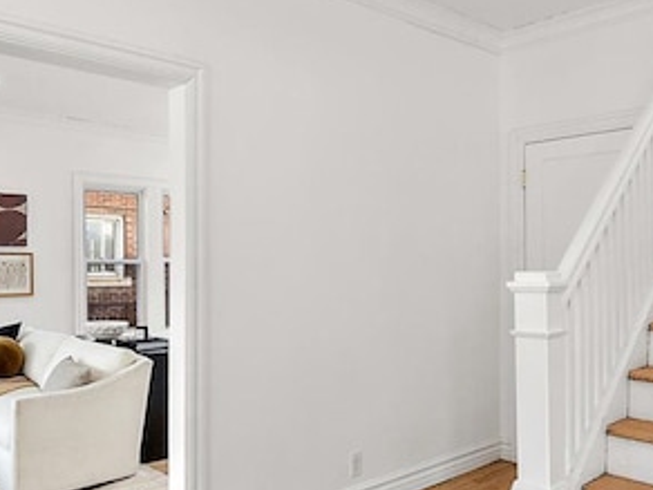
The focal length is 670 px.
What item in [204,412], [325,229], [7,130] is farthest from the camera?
[7,130]

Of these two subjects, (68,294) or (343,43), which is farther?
(68,294)

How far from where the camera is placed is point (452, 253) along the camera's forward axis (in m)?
3.94

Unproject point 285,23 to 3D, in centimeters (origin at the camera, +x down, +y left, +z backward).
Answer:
(-99, 20, -303)

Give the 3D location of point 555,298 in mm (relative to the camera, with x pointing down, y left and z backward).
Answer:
(192, -799, -2474)

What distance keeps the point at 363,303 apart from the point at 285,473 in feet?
2.96

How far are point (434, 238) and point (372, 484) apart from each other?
1.36 m

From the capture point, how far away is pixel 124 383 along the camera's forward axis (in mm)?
3729

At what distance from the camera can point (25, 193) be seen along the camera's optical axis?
6.12 meters

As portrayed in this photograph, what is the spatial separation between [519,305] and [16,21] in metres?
2.00

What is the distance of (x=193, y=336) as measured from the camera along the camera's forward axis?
262 cm

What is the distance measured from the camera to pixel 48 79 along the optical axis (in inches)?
199

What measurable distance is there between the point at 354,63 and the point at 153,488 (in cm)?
252

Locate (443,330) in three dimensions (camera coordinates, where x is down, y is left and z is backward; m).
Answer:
(0.48, -0.64, -3.87)

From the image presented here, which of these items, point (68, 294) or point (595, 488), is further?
point (68, 294)

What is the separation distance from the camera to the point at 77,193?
6.47m

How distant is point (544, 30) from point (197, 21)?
2.28m

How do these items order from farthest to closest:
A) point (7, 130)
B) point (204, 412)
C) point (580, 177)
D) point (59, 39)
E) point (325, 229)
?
point (7, 130), point (580, 177), point (325, 229), point (204, 412), point (59, 39)

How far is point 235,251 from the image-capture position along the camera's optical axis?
279cm

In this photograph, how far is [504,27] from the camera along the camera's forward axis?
416 centimetres

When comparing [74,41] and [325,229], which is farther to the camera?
[325,229]

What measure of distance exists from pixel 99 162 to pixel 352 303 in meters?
4.31

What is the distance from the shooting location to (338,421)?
10.6ft
